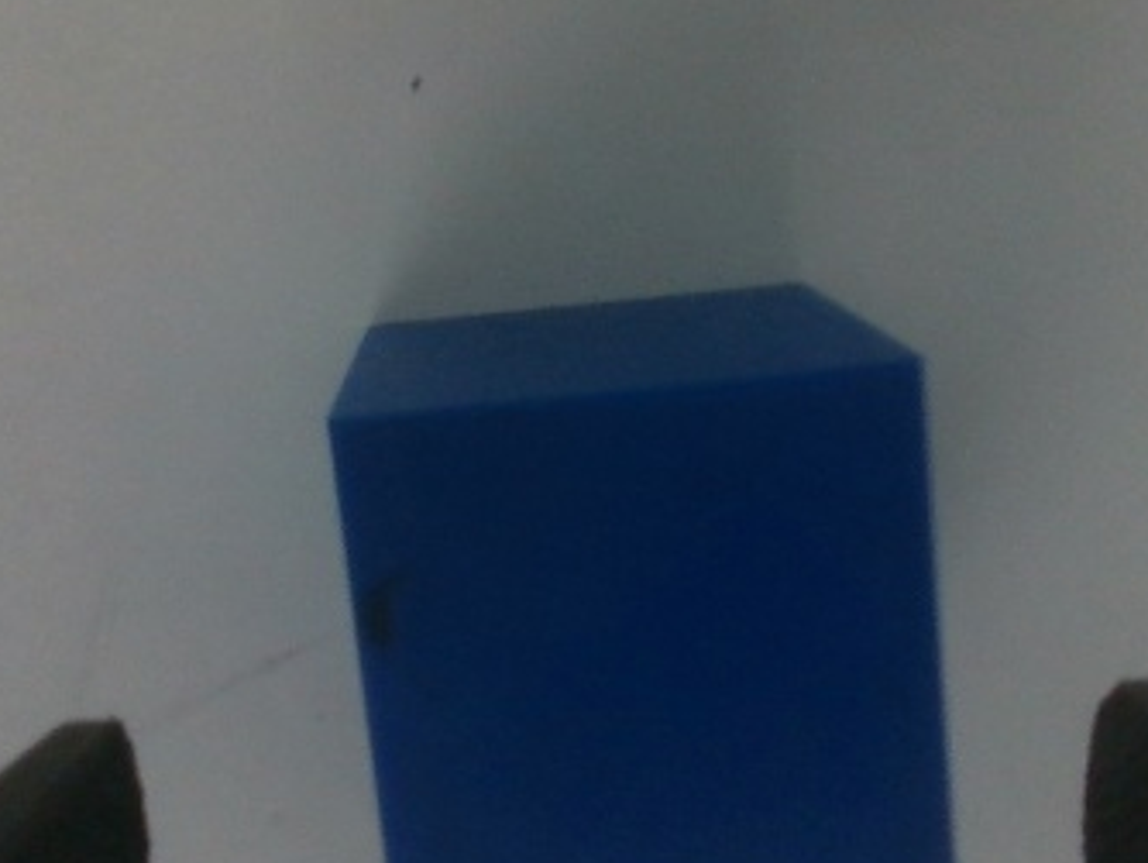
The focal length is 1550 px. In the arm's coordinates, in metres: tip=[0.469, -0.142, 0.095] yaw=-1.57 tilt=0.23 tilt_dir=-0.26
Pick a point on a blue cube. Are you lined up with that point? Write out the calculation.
Blue cube: pixel (647, 617)
Where the gripper would land: (629, 738)
Offset right in the image: about 0.002 m
Offset up in the image: about 0.010 m
Image right, in the arm's axes = (cos(yaw), sin(yaw)) = (cos(-1.57), sin(-1.57)) = (0.001, -1.000)
Image up, in the arm's axes = (-sin(yaw), cos(yaw)) = (1.000, 0.001)
Move = offset right * image right + offset up * image up = 0.002 * (0.001, -1.000) + 0.010 * (1.000, 0.001) = (0.010, -0.002) m
Target = tip + move = (0.469, -0.142) + (0.010, -0.002) = (0.479, -0.144) m
Distance to move = sqrt(0.010^2 + (-0.002)^2) = 0.010 m
Lined up (within 0.02 m)? 0.010 < 0.02, so yes
